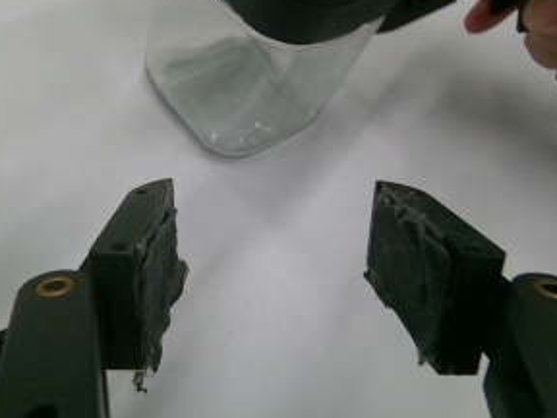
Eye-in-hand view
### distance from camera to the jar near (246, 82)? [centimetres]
~18.5 centimetres.

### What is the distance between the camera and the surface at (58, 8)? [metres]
~0.194 metres.

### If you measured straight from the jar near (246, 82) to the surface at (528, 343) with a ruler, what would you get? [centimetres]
~15.1 centimetres.

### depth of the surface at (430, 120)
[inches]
~10.1 inches.

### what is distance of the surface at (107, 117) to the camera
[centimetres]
~17.3 centimetres.

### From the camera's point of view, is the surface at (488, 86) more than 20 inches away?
No.

